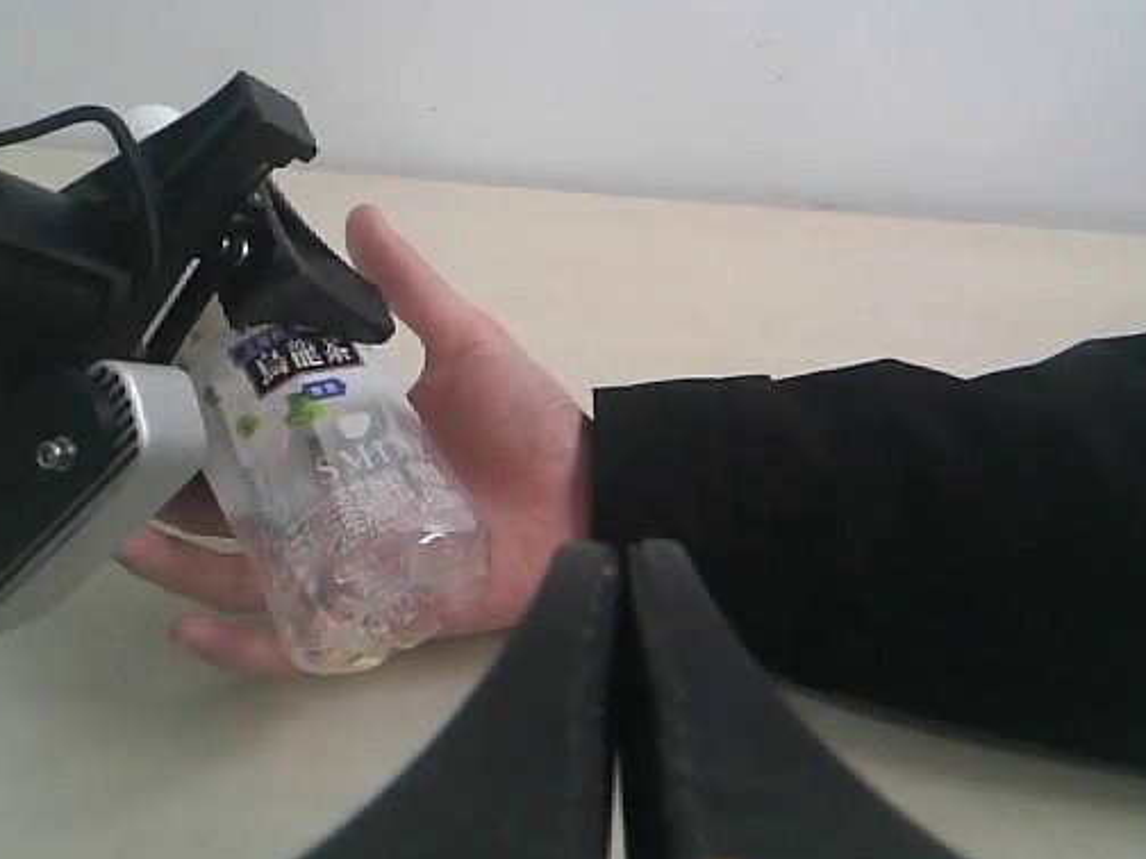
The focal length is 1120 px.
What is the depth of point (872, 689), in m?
0.337
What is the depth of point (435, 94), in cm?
67.8
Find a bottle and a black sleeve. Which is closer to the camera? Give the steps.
Bottle: at (346, 494), depth: about 25.5 cm
Black sleeve: at (985, 516), depth: about 32.0 cm
Compare the depths: 25.5 < 32.0
Answer: bottle
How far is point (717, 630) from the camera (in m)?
0.096
